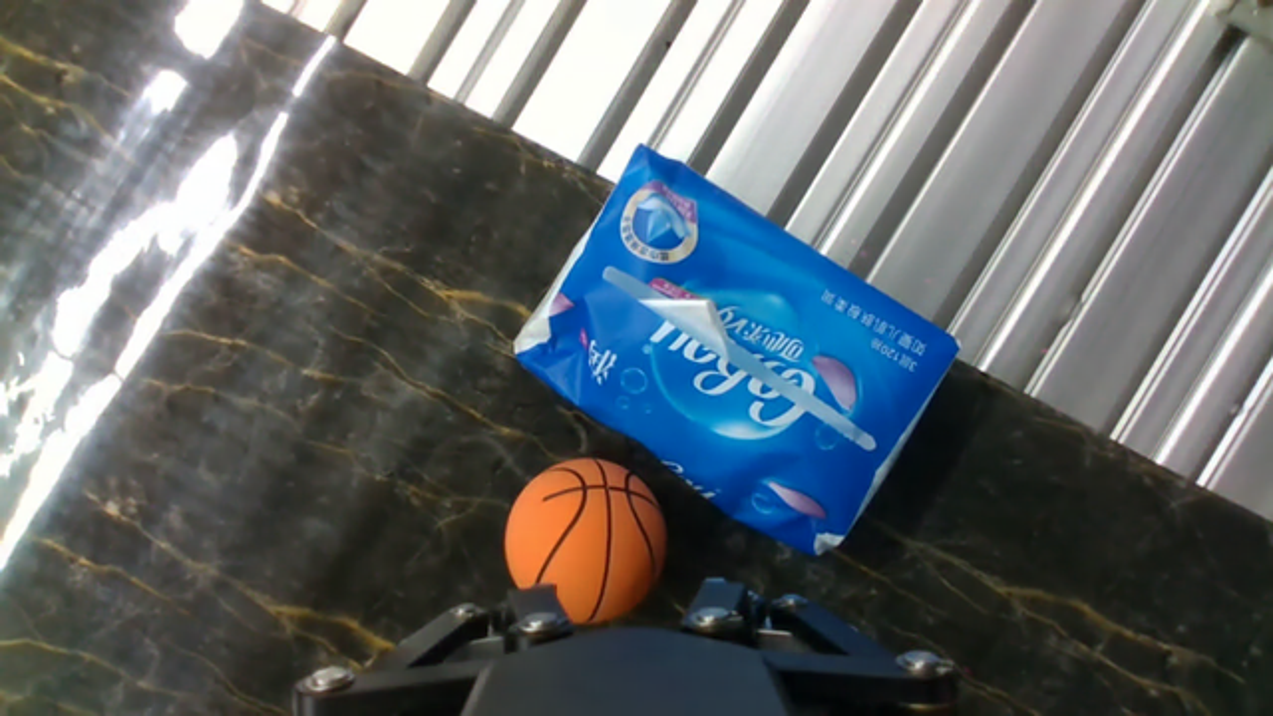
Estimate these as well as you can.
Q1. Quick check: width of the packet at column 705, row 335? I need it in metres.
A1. About 0.095 metres

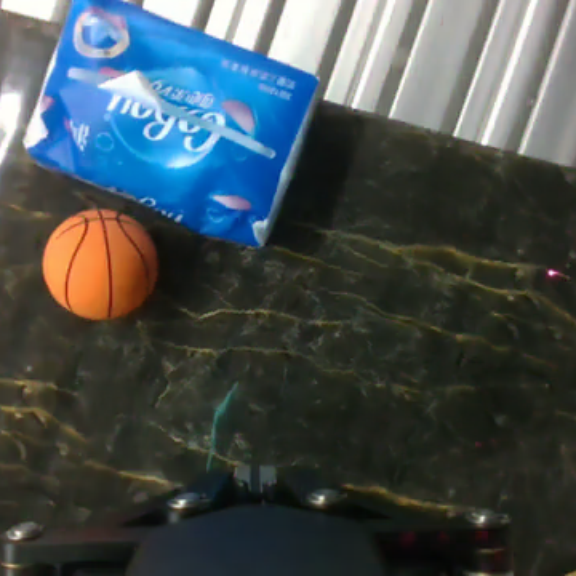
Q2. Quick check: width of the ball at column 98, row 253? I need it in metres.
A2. About 0.057 metres

